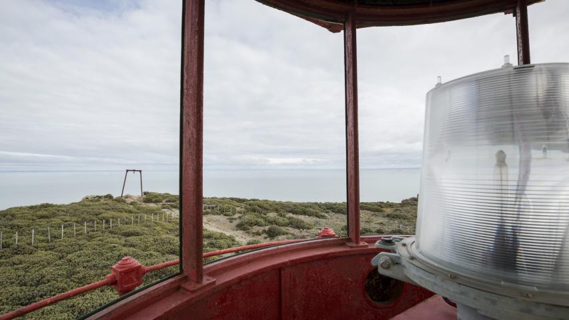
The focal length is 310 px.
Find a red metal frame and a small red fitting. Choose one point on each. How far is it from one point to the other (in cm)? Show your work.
Red metal frame: pixel (351, 127), depth ≈ 149.9 cm
Small red fitting: pixel (127, 275), depth ≈ 109.4 cm
Offset across the image ≈ 105.0 cm
Depth offset = 149.9 - 109.4 = 40.5 cm
Total distance = √(offset across the image² + depth offset²) = √(105.0² + 40.5²) = 112.5 cm
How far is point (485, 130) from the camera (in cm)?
58.0
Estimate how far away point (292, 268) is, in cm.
128.9
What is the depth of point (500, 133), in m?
0.57
